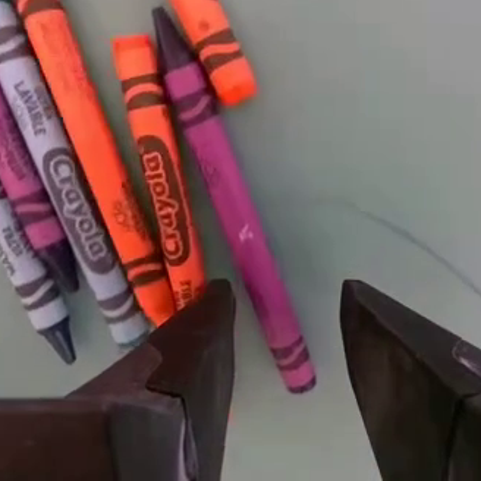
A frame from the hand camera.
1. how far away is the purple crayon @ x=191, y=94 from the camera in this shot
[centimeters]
9.1 centimeters
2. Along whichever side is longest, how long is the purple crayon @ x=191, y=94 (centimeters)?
8.5 centimeters
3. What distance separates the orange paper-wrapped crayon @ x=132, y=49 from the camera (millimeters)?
89 millimeters
